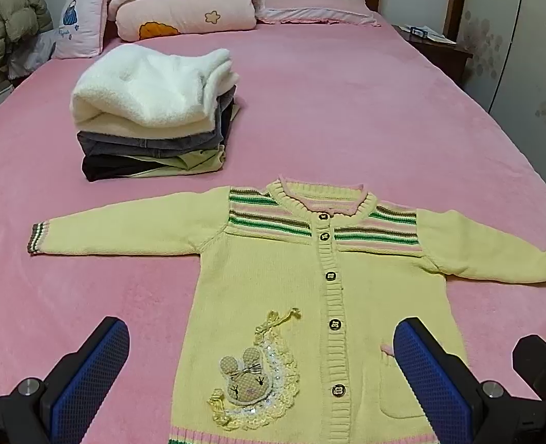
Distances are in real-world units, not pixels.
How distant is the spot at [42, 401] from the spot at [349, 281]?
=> 34 centimetres
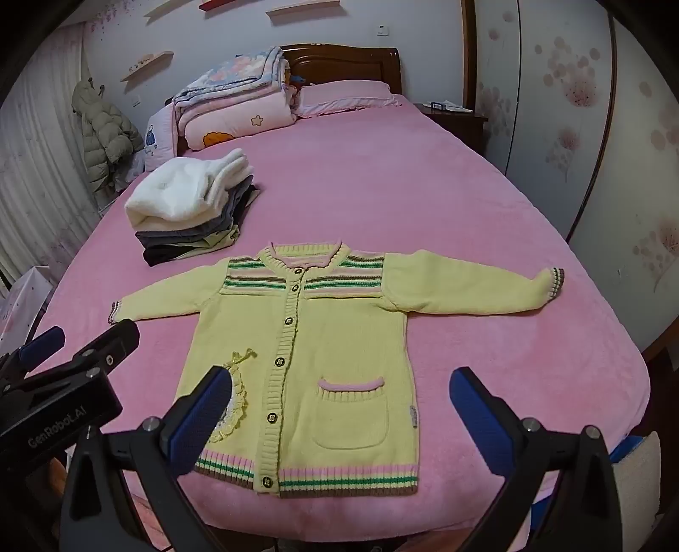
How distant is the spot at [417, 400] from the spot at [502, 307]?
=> 19 centimetres
